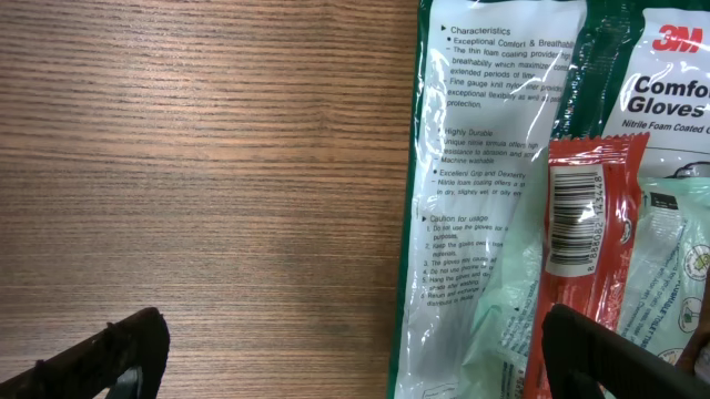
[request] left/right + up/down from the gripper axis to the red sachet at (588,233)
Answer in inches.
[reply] right: 2.6 inches, up: 0.8 inches
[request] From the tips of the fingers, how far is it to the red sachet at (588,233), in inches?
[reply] 2.7 inches
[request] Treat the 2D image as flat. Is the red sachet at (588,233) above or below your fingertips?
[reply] above
